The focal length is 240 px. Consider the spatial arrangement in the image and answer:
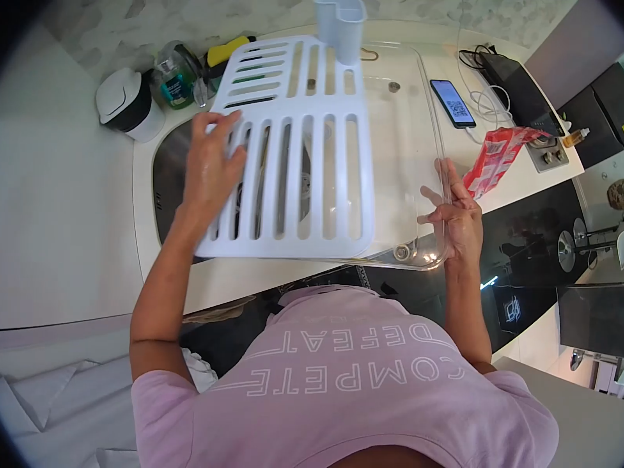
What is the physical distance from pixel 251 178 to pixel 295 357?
0.683 feet

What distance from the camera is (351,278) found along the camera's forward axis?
1276mm

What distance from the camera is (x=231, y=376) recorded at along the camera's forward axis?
0.611 feet

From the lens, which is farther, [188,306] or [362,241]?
[188,306]

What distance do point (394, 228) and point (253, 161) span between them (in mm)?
301

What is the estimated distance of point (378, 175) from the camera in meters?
0.47

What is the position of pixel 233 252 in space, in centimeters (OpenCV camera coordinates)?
(-9.2, 2.0, 26.8)

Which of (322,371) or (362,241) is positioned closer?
(322,371)

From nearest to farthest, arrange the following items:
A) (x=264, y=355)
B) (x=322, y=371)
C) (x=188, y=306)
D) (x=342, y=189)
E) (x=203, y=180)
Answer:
(x=322, y=371), (x=264, y=355), (x=203, y=180), (x=342, y=189), (x=188, y=306)

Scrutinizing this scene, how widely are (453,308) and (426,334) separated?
110 mm

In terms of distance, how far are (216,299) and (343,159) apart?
36.3 cm

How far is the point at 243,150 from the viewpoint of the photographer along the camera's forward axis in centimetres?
28.6

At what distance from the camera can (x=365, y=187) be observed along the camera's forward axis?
0.26 m

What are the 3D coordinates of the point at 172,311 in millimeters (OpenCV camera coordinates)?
(-177, 94, 252)

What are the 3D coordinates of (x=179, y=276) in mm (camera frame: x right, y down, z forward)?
(-159, 48, 253)

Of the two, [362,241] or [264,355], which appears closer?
[264,355]

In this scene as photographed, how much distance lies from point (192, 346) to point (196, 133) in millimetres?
1406

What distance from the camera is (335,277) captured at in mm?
1273

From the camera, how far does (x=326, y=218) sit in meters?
0.26

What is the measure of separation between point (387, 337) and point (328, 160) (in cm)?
20.3

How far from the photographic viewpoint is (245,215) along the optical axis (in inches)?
10.84

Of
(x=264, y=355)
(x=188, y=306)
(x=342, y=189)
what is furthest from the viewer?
(x=188, y=306)

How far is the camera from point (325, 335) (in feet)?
0.73
